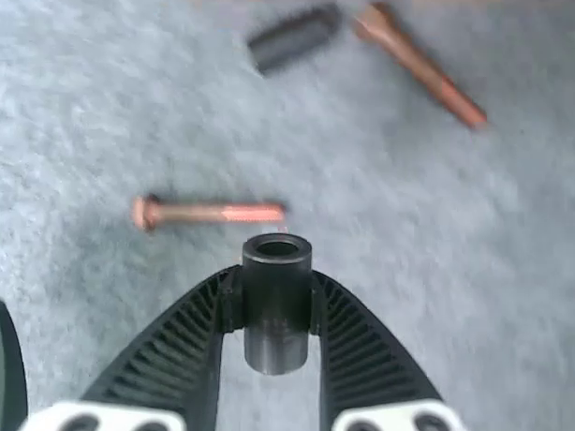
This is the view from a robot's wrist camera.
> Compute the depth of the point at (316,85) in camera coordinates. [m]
It's 0.198m away.
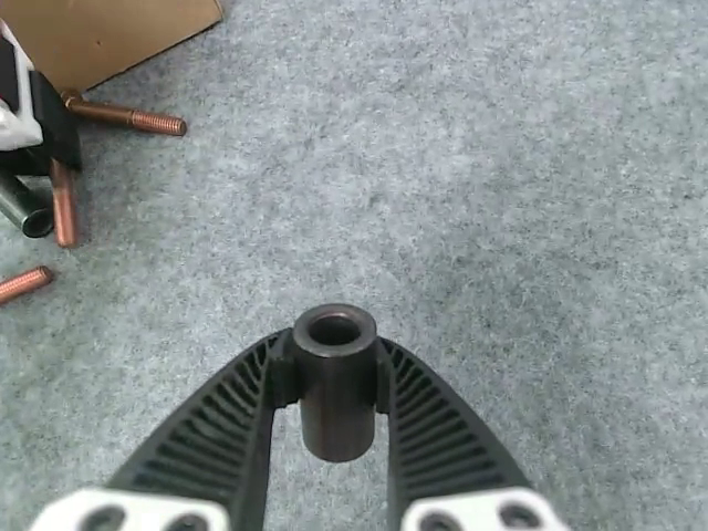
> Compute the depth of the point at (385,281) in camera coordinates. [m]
It's 0.237m away.
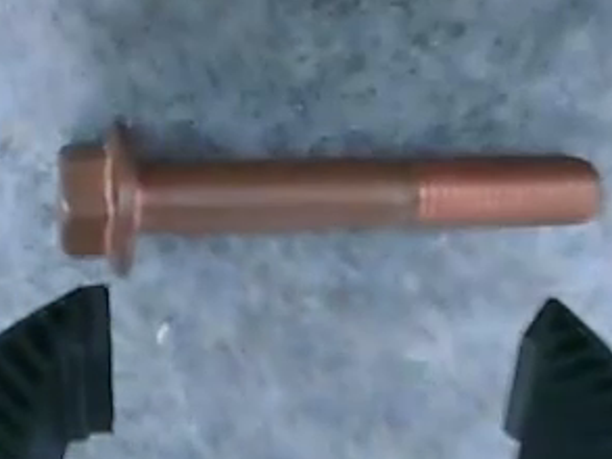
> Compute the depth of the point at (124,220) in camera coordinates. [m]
It's 0.125m away.
